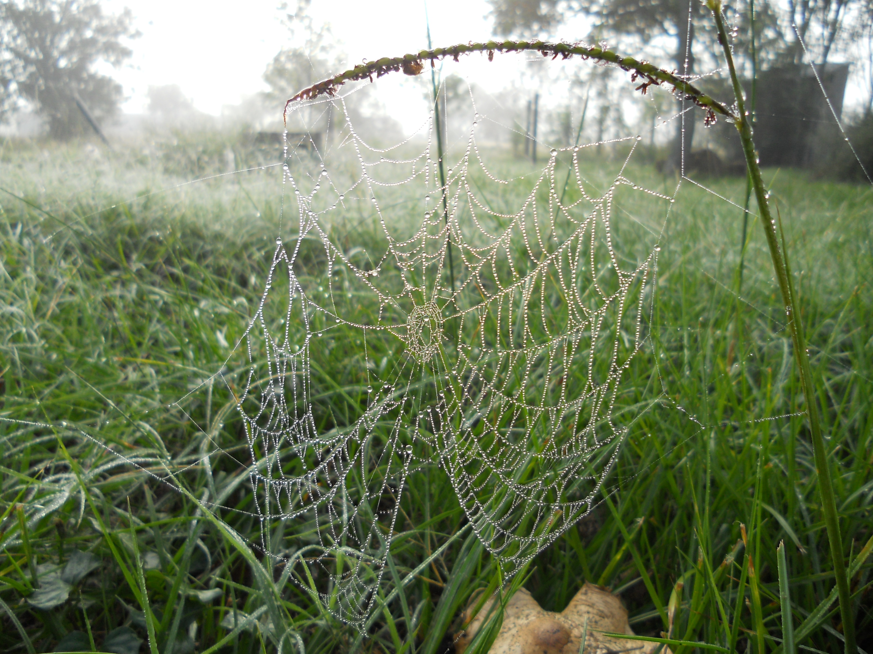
Based on the photo, the length of the curved grass stalk at pixel [492, 48] is estimated at 5.6 inches.
The z-distance from the camera to the green plant stem at pixel [441, 170] is 12.8 inches.
